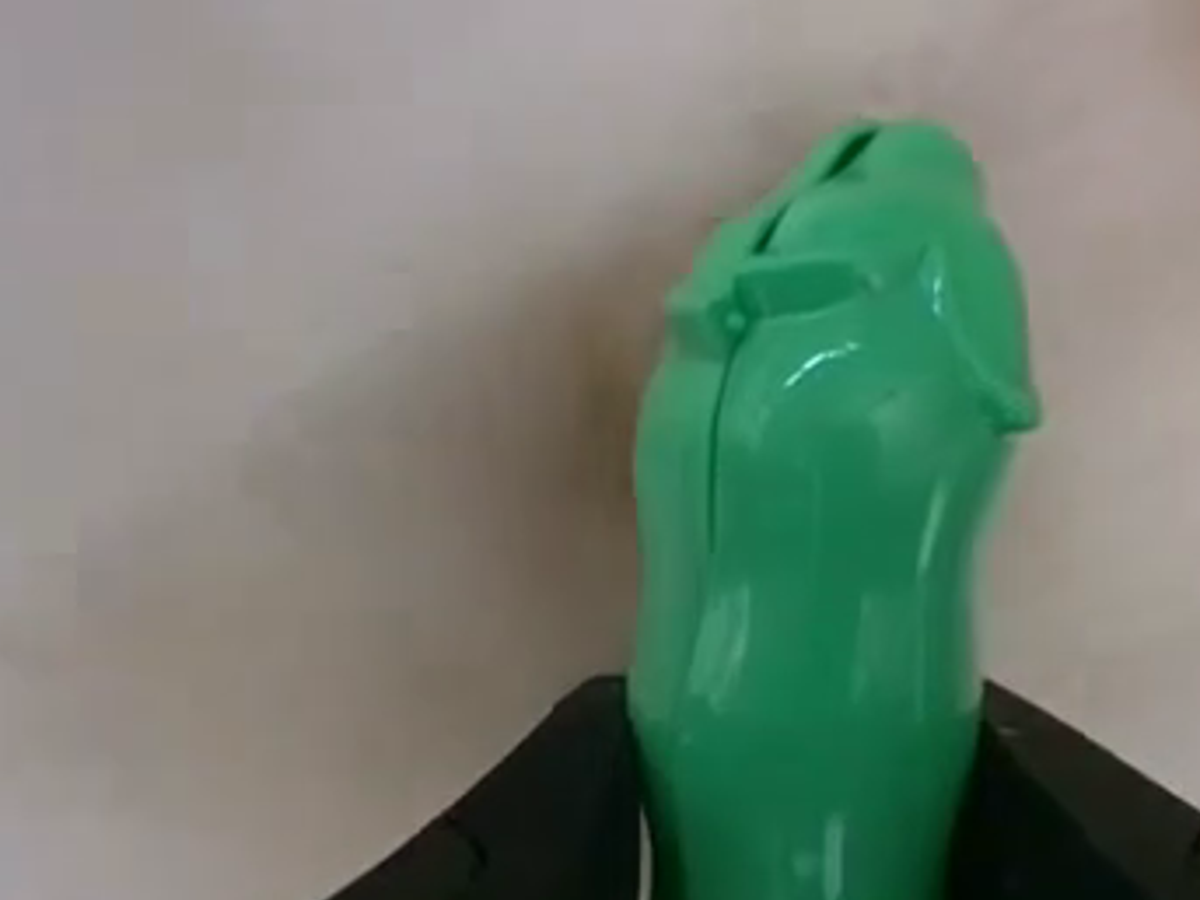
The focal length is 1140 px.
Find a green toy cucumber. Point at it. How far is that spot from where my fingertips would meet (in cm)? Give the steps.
Where the fingertips would meet: pixel (752, 721), depth ~ 11.0 cm
Green toy cucumber: pixel (841, 404), depth ~ 7.3 cm
Ahead = object depth - fingertip depth = 7.3 - 11.0 = -3.7 cm
Right of the fingertips ~ 0.2 cm
Down from the fingertips ~ -2.7 cm
Distance = sqrt(ahead**2 + right**2 + down**2) = sqrt((-3.7)**2 + 0.2**2 + (-2.7)**2) = 4.6 cm
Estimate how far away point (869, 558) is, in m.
0.074
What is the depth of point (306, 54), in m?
0.084
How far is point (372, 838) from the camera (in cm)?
9.4
